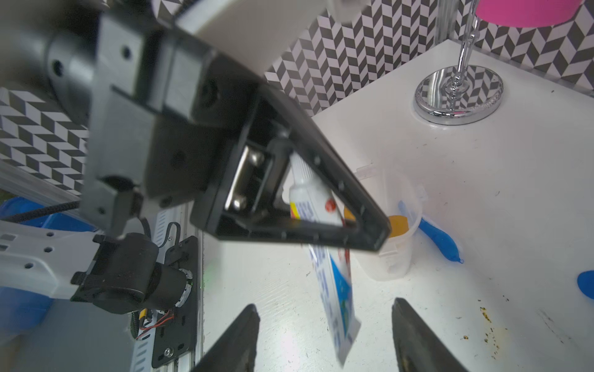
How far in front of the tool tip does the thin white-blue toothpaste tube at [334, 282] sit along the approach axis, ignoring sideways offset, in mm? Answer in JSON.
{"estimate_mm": 17}

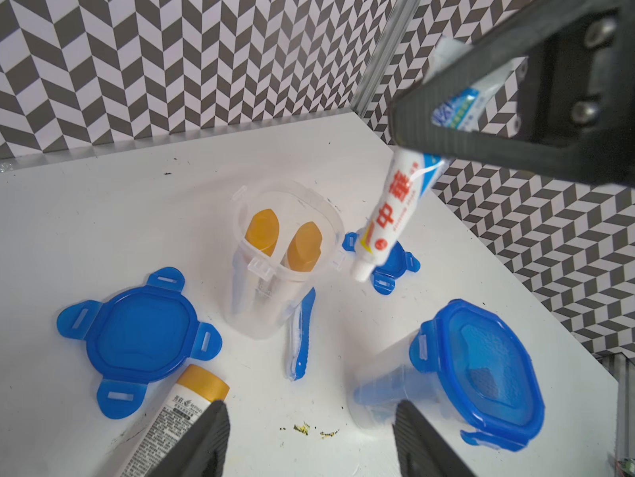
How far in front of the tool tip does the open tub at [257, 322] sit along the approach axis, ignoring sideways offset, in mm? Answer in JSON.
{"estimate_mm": 134}

